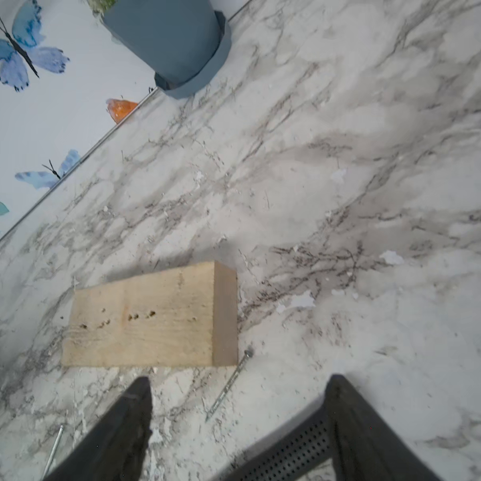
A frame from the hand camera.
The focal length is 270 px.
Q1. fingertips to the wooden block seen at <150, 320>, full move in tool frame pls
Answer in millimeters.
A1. left 76 millimeters, down 83 millimeters, forward 125 millimeters

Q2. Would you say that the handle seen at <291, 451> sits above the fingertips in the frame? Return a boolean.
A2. false

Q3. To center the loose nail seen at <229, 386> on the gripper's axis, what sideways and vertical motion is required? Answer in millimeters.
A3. left 4 millimeters, down 117 millimeters

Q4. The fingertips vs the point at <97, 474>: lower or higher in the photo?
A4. higher

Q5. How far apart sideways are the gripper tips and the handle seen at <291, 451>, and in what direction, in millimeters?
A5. right 39 millimeters

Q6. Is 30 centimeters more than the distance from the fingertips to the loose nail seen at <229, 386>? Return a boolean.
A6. true

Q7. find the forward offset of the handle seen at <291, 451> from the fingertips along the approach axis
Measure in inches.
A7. 1.5 inches

